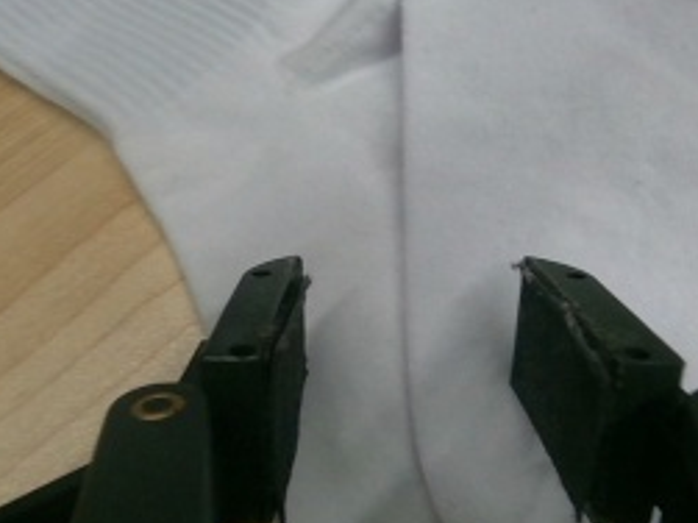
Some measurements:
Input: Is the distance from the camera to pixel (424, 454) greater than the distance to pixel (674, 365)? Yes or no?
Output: yes
